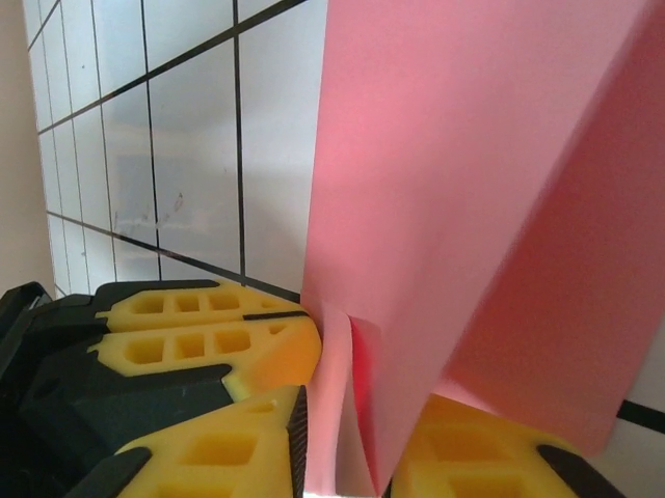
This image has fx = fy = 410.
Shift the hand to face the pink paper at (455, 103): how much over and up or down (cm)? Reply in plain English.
Needs 2.6 cm right and 6.2 cm up to point at the pink paper at (455, 103).
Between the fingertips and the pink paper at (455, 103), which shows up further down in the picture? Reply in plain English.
In the picture, the fingertips appear further down.
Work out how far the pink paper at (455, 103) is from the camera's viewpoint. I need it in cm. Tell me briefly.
Estimated at 9.2 cm.
